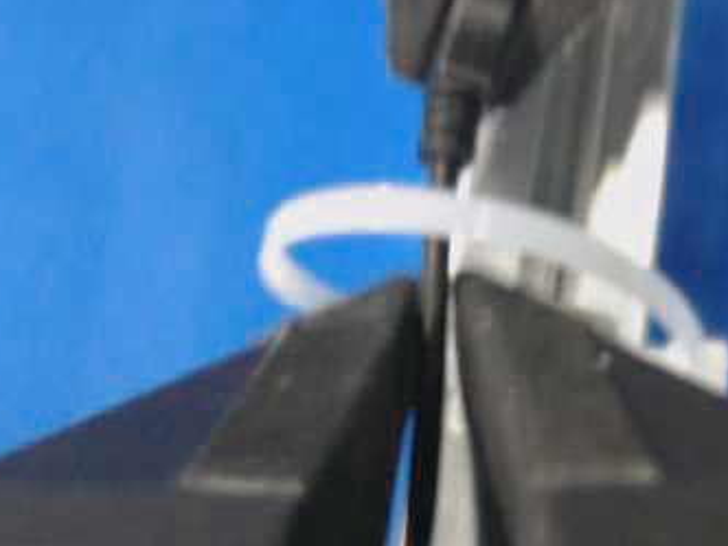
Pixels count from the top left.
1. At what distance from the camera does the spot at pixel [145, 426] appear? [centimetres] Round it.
Roughly 10 cm.
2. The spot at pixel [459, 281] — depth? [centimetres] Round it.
Roughly 14 cm.
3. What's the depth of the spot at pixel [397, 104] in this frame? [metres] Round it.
Roughly 0.24 m.
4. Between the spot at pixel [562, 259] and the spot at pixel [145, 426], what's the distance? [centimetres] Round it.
Roughly 6 cm.
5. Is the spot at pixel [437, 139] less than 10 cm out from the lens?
No.
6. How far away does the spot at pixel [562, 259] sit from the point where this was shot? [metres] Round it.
Roughly 0.15 m.
